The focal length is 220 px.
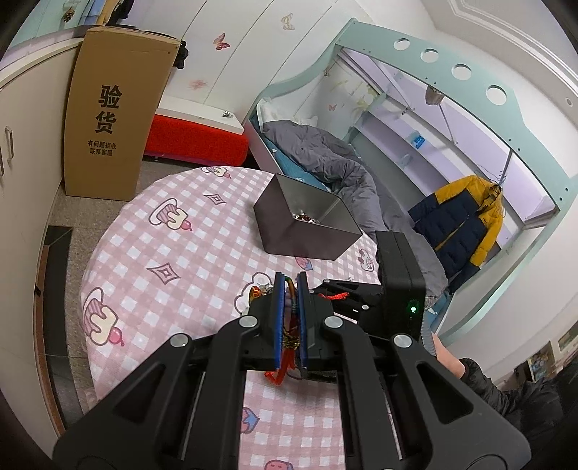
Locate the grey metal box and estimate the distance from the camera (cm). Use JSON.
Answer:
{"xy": [307, 226], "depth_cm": 27.3}

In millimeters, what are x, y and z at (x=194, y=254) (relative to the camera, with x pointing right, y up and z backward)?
(-103, -33, -223)

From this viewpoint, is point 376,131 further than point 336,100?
Yes

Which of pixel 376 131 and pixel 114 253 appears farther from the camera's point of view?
pixel 376 131

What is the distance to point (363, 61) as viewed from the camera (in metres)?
1.54

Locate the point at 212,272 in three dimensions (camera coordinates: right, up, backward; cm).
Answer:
(-8.3, -5.1, -22.2)

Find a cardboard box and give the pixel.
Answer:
(108, 122)

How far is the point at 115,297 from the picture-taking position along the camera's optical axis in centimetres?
13.8

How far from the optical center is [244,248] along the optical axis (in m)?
0.27

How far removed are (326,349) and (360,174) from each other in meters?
1.29

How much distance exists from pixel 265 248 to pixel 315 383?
0.18m

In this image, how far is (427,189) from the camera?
1.66 metres

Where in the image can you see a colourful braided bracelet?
[290,307]

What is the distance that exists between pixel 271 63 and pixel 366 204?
1265 millimetres

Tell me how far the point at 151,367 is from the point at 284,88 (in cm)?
189.9

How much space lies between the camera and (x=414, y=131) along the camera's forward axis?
5.772 feet

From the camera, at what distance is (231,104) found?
4.991 feet

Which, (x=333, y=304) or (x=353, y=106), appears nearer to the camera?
(x=333, y=304)

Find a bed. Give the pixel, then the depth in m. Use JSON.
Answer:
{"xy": [325, 159], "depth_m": 1.400}

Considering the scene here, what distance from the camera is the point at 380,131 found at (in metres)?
2.01

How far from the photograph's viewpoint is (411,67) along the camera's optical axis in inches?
36.14
